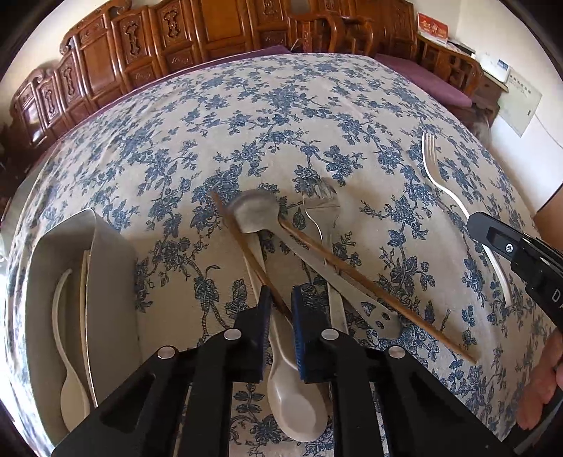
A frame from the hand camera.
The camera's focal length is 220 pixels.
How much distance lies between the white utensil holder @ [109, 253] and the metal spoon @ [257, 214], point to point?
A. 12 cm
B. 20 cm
A. 12 cm
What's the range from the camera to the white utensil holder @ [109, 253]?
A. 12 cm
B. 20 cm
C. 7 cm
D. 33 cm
A. 12 cm
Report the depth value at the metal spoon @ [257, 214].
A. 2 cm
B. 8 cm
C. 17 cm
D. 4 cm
C. 17 cm
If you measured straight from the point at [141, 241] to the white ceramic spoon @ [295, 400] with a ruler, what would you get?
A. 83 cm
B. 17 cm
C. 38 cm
B. 17 cm
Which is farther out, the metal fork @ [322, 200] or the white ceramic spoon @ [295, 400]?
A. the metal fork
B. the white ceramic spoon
A. the metal fork
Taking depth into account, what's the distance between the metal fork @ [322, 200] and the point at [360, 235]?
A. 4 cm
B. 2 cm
A. 4 cm
